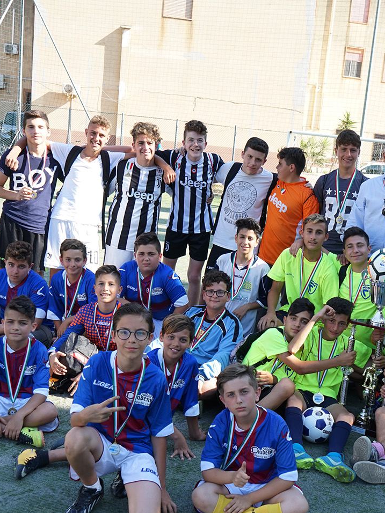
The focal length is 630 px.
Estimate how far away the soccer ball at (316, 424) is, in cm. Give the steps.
Edges: (318, 406), (318, 443)
True size ~ 23.7 cm
Size in pixels = 443 - 406 = 37 px
Depth = focal length * true size / size in pixels = 630 * 23.7 / 37 = 403.5 cm
